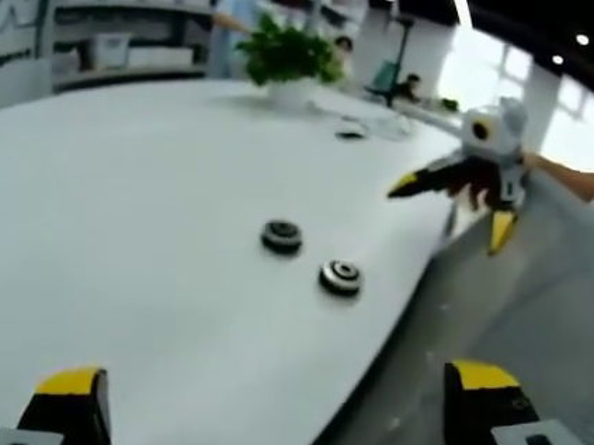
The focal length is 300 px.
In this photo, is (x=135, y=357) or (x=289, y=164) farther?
(x=289, y=164)

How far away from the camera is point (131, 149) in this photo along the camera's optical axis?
44.7 cm

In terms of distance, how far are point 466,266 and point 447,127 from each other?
3.300 metres

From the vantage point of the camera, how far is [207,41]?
2.695 m

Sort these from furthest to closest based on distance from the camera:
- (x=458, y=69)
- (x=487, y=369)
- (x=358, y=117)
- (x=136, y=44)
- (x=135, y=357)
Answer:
(x=458, y=69)
(x=136, y=44)
(x=358, y=117)
(x=135, y=357)
(x=487, y=369)

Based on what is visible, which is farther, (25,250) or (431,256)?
(431,256)

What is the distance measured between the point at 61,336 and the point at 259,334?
15.5 centimetres

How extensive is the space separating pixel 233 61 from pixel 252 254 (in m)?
1.736

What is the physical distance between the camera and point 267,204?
38.8cm

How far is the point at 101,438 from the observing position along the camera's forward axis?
5.9 cm

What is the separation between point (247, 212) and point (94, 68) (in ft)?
7.541

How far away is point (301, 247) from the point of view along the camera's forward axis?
32.4 centimetres

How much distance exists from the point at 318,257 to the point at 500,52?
17.943 ft

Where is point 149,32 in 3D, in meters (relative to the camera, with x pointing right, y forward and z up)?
(-1.358, 2.184, 1.837)

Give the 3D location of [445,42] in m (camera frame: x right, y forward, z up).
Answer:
(2.620, 4.007, 3.076)

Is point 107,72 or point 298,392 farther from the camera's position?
point 107,72

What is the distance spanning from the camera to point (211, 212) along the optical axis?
34.0 centimetres

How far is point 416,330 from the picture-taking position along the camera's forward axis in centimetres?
26.7

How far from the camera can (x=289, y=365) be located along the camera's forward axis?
0.657 feet

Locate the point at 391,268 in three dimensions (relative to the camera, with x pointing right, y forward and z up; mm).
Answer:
(109, 332, -53)

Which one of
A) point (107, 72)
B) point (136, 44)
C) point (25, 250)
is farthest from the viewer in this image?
point (136, 44)

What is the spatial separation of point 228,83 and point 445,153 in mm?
1017

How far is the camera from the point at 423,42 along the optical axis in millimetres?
4228
